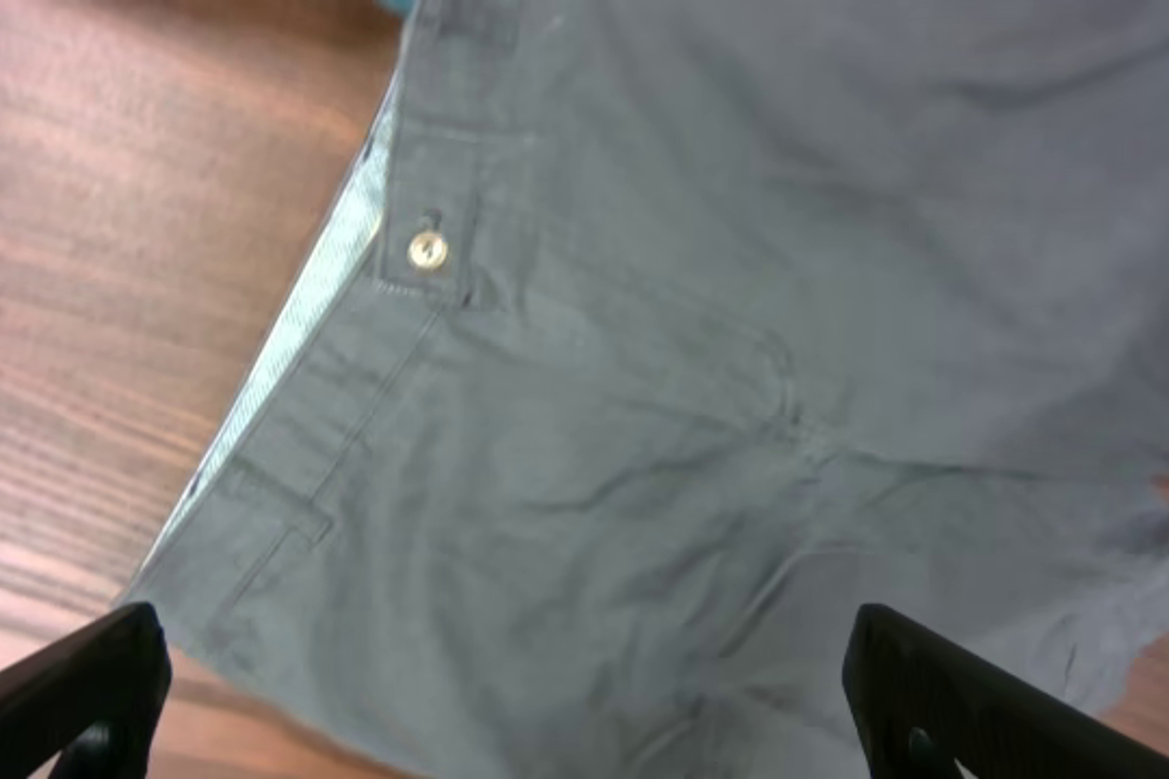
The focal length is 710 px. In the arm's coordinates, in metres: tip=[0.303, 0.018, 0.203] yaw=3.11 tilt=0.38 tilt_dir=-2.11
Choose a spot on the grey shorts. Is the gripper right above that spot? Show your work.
Grey shorts: at (778, 379)
Going straight down, the gripper lands at: (416, 404)
Offset right in the picture ≈ 0.169 m
Offset up in the picture ≈ 0.009 m
Picture right, in the arm's axes = (cos(yaw), sin(yaw)) = (cos(3.11), sin(3.11)) = (-1.000, 0.032)
Picture up, in the arm's axes = (-sin(yaw), cos(yaw)) = (-0.032, -1.000)
Move = offset right × picture right + offset up × picture up = 0.169 × (-1.000, 0.032) + 0.009 × (-0.032, -1.000) = (-0.169, -0.004) m
New position = tip + move = (0.303, 0.018) + (-0.169, -0.004) = (0.134, 0.014) m
Length of the move = √((-0.169)² + (-0.004)²) = 0.169 m
Lined up (within 0.02 m)? 0.169 ≥ 0.02, so no
